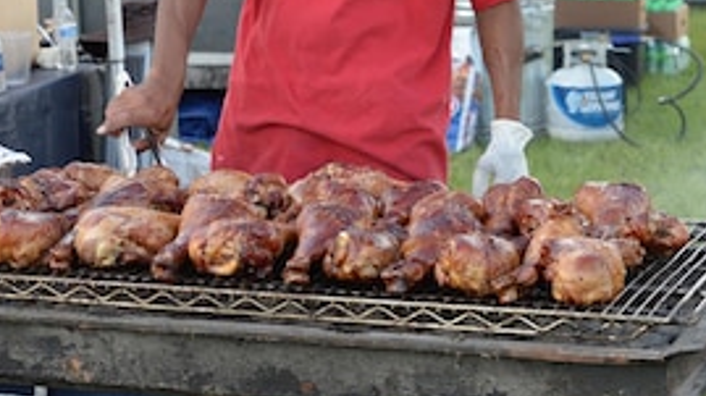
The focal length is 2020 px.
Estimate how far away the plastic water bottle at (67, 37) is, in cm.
679.9
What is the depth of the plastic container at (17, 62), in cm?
650.8
